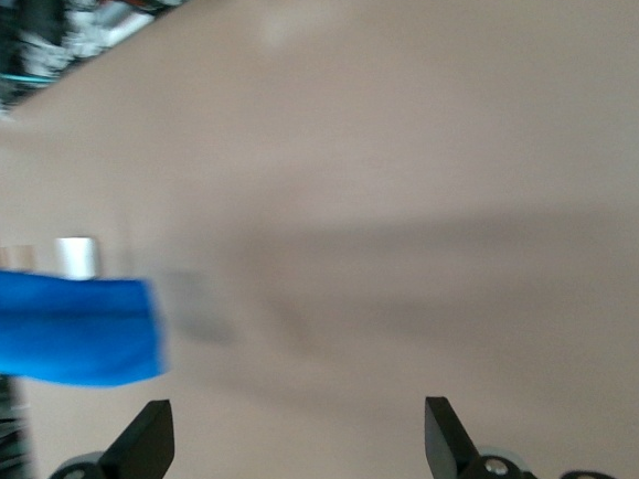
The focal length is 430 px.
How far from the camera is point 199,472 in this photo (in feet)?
2.069

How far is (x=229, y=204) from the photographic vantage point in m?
0.542

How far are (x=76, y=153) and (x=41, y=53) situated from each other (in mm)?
211

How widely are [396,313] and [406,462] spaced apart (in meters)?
0.154

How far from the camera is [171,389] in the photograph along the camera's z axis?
65.5 cm

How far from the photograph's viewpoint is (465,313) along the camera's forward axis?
0.386 m

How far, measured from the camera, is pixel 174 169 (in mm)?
597

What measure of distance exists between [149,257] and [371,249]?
38.3 centimetres

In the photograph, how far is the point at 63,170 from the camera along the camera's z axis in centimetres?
82.2

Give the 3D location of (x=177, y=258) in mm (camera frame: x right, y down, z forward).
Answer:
(-203, 28, 612)

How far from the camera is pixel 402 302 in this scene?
422 millimetres

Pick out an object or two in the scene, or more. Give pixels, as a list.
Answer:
- towel (65, 328)

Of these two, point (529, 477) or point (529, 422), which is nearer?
point (529, 477)

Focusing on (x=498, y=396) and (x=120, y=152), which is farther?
(x=120, y=152)

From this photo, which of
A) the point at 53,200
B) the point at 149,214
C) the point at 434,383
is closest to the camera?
the point at 434,383

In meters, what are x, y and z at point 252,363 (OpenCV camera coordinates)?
(-0.086, 0.159, 0.545)

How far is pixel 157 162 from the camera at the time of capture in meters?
0.622

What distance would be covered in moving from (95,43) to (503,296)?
712mm
